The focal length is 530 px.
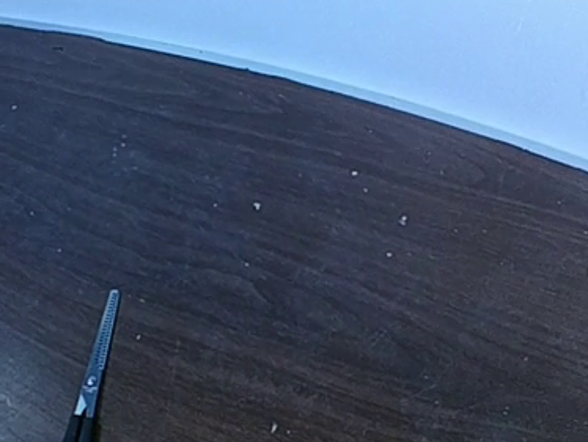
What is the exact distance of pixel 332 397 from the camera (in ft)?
1.036

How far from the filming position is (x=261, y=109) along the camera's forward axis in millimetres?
483

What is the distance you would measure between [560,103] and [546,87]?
2.1 cm

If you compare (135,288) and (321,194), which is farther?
(321,194)

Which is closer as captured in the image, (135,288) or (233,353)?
(233,353)

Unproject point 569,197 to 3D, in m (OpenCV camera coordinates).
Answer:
(0.247, -0.021, 0.434)

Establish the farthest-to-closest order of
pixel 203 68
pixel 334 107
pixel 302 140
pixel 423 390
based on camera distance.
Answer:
1. pixel 203 68
2. pixel 334 107
3. pixel 302 140
4. pixel 423 390

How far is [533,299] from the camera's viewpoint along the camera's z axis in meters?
0.366

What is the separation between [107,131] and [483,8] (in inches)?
13.74

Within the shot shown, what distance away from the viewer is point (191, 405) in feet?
1.008

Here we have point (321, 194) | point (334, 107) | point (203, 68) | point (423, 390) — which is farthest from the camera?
point (203, 68)

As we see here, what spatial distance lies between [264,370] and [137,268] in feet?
0.389

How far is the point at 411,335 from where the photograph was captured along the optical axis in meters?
0.345

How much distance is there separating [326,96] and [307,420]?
0.307 m

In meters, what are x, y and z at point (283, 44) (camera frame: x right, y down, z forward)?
(-0.008, -0.176, 0.514)

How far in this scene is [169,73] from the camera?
0.515 m

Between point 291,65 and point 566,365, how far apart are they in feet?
1.233

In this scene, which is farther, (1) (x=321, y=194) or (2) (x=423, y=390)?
(1) (x=321, y=194)

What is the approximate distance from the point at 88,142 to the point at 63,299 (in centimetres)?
16.3

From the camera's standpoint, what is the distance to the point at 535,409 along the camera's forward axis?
0.312 meters

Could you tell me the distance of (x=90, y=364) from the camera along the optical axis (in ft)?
1.038

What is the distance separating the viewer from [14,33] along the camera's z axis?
0.570 m

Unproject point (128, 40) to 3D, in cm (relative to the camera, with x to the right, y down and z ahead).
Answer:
(-18.4, -20.5, 55.7)
